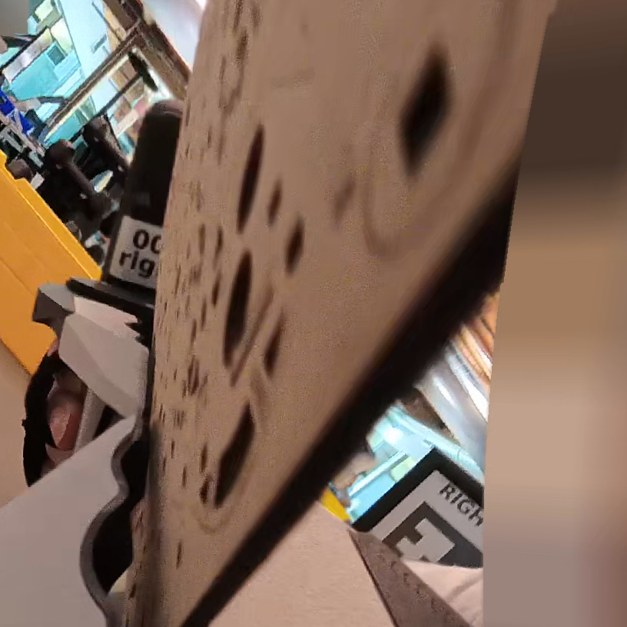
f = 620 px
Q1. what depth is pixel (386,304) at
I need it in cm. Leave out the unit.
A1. 4

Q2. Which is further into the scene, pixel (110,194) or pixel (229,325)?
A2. pixel (110,194)

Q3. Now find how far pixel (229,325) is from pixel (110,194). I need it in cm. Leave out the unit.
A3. 132

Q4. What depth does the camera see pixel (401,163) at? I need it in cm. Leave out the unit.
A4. 5

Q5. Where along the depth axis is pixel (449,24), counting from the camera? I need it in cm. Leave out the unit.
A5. 5

